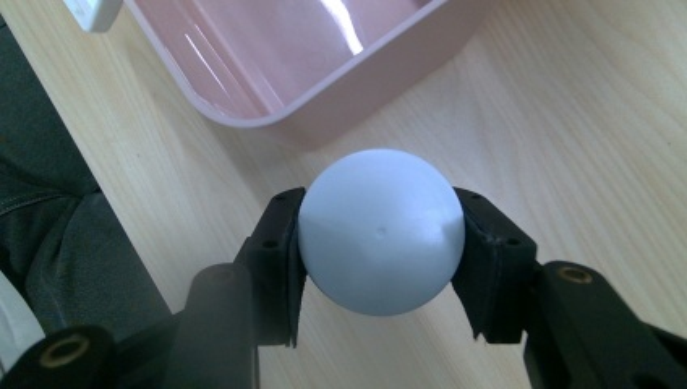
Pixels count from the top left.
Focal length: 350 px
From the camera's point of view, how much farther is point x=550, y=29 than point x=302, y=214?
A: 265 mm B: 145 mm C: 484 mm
B
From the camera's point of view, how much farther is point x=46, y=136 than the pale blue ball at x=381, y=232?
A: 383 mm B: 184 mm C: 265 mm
C
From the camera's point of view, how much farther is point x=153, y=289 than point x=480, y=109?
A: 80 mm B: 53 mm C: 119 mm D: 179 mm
A
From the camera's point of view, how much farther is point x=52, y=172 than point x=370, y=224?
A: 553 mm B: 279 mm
B
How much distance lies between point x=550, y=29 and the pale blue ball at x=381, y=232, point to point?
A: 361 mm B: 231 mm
B
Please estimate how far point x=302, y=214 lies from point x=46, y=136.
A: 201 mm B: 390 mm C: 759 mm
B
